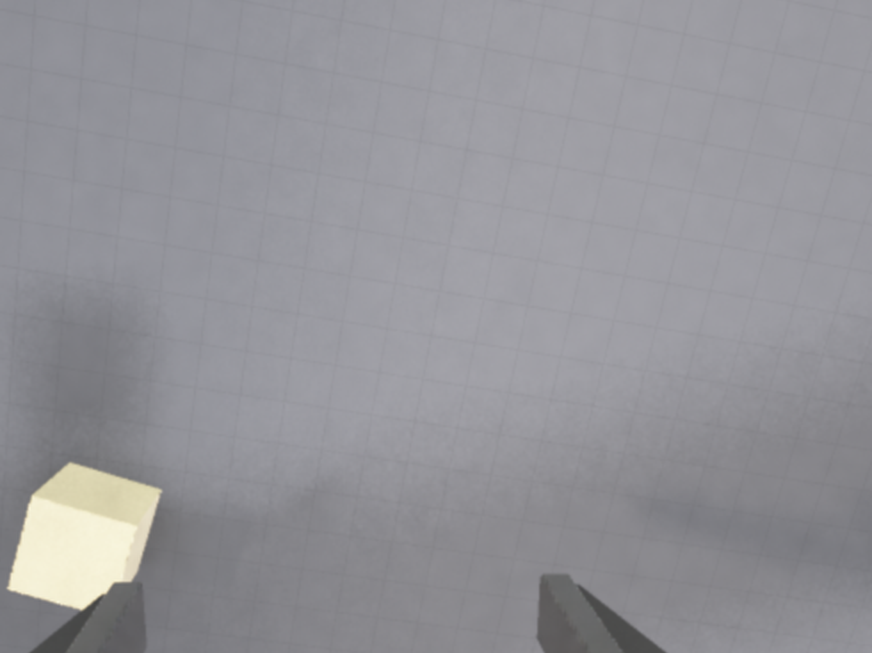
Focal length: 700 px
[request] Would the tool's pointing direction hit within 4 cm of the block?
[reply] no
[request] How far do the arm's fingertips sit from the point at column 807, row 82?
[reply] I'd put it at 22.4 cm.
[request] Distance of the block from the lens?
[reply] The block sits about 21.2 cm away.
